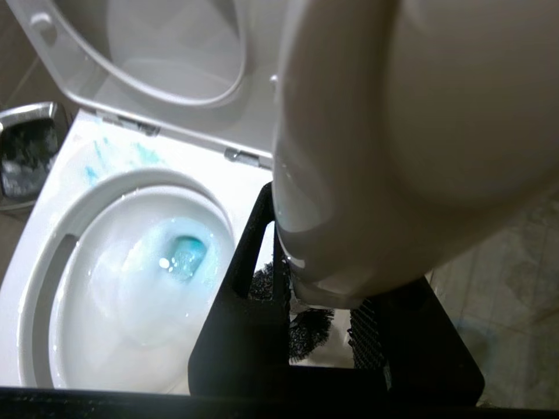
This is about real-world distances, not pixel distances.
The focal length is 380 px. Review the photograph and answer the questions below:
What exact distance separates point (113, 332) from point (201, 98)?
1.409ft

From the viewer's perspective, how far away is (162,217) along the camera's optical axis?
68.2cm

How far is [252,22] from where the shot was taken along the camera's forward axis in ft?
1.068

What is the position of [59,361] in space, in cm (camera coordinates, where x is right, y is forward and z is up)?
(-33.3, 56.2, -22.9)

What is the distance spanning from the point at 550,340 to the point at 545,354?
37mm

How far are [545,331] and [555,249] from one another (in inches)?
8.18

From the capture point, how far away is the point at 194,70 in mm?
446

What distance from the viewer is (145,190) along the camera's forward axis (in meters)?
0.623

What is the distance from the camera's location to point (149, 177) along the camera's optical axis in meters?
0.593

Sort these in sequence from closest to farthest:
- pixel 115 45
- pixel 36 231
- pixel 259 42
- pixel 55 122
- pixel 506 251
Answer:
pixel 259 42, pixel 115 45, pixel 36 231, pixel 55 122, pixel 506 251

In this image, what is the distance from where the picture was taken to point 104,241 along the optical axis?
0.646 m

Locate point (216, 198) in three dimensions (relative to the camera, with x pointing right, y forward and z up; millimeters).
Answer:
(-93, 554, 17)

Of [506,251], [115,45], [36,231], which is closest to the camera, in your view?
[115,45]

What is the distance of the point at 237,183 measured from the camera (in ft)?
1.826

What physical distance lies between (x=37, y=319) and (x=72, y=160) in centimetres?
24.3

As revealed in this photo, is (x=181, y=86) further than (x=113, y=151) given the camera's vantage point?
No

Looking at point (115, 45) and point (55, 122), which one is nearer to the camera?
point (115, 45)

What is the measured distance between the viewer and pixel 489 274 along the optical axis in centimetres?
91.2

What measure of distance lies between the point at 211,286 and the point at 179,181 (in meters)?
0.200

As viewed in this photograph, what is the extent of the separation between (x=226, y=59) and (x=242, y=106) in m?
0.055

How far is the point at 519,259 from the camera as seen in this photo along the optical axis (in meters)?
0.922

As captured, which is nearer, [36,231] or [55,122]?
[36,231]

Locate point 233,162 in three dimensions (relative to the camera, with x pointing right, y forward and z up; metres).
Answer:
(-0.069, 0.564, 0.072)
